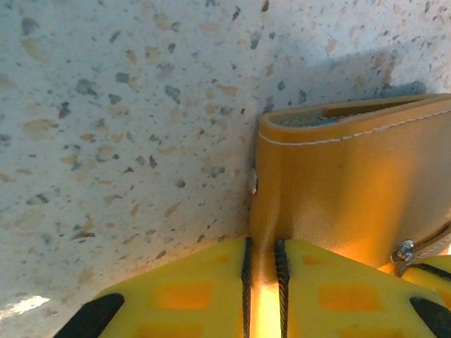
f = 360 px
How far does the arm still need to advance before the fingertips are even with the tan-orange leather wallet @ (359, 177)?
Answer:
Roughly 0.2 in.
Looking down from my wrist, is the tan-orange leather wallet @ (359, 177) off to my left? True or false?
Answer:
False.
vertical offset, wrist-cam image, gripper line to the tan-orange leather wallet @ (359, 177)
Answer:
Up: 0.9 in.
